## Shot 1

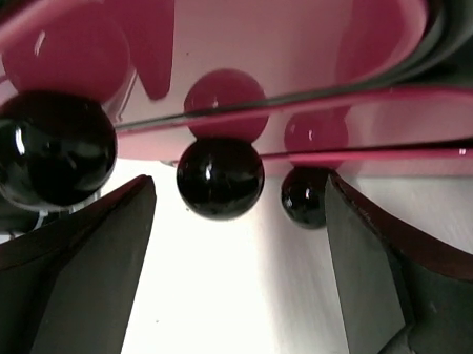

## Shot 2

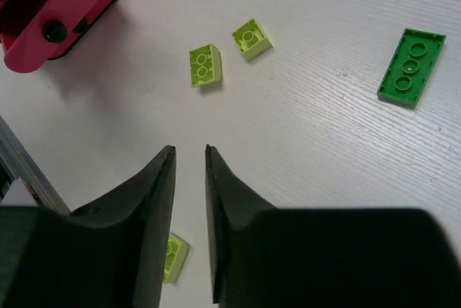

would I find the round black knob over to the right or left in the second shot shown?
left
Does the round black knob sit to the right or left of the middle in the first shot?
left
